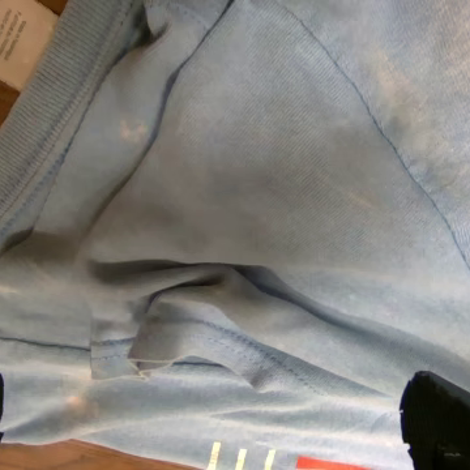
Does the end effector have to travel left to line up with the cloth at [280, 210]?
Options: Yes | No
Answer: No
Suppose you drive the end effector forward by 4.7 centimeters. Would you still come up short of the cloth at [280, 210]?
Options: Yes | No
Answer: Yes
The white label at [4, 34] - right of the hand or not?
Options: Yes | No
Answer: No
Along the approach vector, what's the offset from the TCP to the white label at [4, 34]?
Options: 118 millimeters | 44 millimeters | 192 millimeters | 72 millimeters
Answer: 72 millimeters
